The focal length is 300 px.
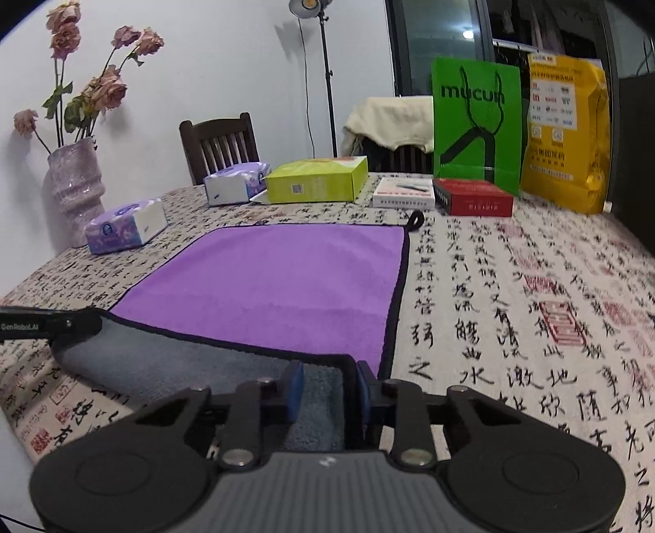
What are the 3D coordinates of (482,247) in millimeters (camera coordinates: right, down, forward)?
(179, -55, 322)

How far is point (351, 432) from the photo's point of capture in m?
0.12

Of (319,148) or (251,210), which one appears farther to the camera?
(319,148)

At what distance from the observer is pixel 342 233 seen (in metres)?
0.36

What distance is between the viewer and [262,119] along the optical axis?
1.33 meters

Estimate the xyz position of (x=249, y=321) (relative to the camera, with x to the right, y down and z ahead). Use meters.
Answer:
(-0.063, 0.021, 0.233)

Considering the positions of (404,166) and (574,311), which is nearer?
(574,311)

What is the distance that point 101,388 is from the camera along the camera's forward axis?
18.2 centimetres

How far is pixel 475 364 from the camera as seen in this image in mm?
179

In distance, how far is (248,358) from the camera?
175 mm

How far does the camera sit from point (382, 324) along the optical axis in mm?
217

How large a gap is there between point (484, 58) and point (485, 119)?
168.4 centimetres

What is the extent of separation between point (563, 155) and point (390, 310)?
0.52 m

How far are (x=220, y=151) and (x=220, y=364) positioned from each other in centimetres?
116.5

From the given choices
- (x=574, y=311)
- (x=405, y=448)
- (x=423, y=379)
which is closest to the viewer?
(x=405, y=448)

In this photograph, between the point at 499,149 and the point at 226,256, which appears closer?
the point at 226,256

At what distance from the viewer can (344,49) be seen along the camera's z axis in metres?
1.47

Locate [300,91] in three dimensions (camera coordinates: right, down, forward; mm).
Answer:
(-188, -1307, 1634)

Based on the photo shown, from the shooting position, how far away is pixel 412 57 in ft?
5.04

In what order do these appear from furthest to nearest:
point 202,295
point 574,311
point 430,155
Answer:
point 430,155 → point 202,295 → point 574,311

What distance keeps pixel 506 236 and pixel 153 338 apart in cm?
40.6

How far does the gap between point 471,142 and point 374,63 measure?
157.3 centimetres

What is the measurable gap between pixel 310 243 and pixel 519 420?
0.31 m
